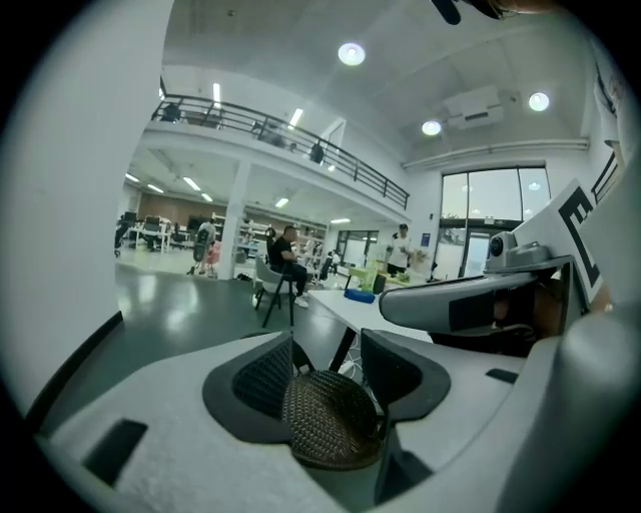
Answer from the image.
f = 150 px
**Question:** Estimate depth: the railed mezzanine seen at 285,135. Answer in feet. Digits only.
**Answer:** 9.9

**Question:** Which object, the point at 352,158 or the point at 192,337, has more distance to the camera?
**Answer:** point at 352,158

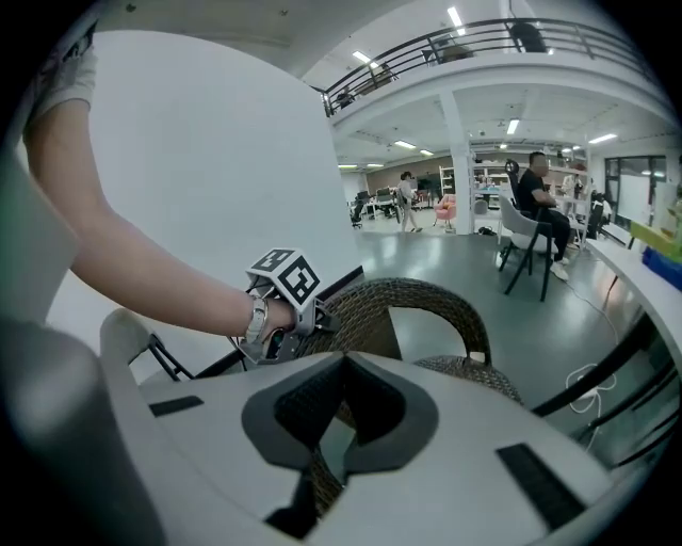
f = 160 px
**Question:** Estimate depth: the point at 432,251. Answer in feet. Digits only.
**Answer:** 6.9

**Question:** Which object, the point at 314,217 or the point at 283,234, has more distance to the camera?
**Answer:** point at 314,217

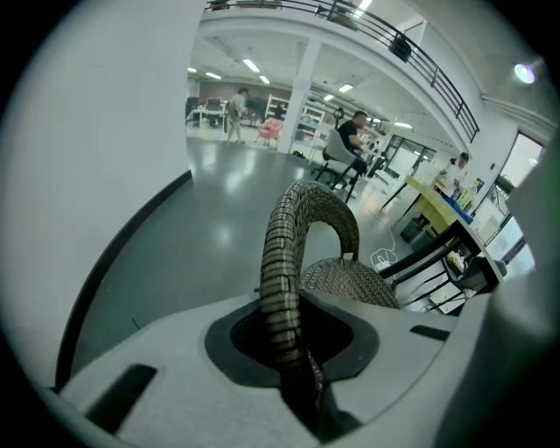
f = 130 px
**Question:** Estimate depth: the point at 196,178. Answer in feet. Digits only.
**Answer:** 4.2

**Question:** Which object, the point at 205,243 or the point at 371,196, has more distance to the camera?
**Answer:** point at 371,196

